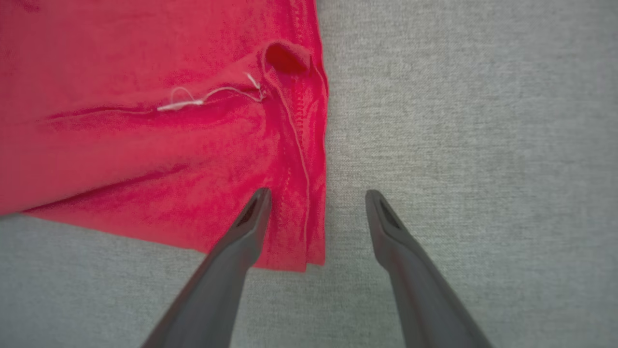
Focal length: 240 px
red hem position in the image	column 299, row 159
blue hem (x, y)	not in the image
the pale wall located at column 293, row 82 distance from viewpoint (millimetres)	pale wall not visible
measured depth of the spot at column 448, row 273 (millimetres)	109
